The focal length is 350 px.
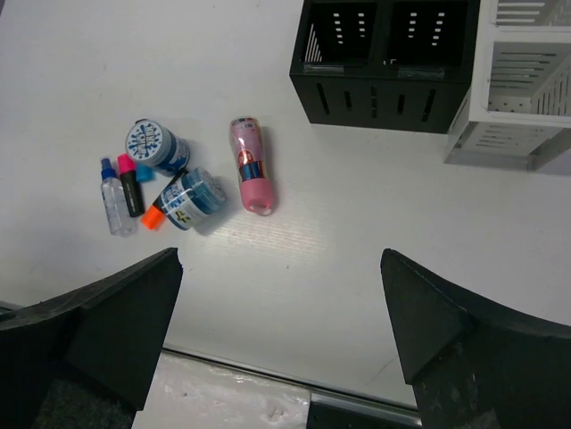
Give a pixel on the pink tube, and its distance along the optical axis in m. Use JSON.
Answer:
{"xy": [251, 164], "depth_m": 0.482}

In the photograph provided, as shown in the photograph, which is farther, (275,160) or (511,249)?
(275,160)

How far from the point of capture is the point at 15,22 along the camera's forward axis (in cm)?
70.0

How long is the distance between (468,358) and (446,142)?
0.44m

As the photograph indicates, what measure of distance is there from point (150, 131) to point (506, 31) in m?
0.44

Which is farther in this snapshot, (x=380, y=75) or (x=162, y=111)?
(x=162, y=111)

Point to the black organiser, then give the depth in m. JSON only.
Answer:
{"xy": [384, 102], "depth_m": 0.410}

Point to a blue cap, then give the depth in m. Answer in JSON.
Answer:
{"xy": [108, 169], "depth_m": 0.557}

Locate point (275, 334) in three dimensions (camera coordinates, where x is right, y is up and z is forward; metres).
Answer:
(-0.024, -0.165, 0.470)

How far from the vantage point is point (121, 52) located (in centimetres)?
62.2

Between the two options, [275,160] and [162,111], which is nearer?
[275,160]

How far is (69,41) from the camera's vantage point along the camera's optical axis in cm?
65.7

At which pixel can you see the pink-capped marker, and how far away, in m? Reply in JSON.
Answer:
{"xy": [130, 183], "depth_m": 0.549}

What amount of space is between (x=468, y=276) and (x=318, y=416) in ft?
0.83

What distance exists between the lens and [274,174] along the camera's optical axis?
0.51m

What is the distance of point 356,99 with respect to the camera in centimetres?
41.4

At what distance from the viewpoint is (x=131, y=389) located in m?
0.10

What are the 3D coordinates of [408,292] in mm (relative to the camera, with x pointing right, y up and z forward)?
(38, -26, 115)

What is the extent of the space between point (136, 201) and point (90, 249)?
11.4 centimetres

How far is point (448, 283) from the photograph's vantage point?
10.3 centimetres

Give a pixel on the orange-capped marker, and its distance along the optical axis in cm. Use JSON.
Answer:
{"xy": [153, 215], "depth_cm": 52.9}

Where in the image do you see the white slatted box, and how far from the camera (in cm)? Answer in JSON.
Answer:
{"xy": [508, 134], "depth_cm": 35.2}

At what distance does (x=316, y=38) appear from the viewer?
43.8 centimetres
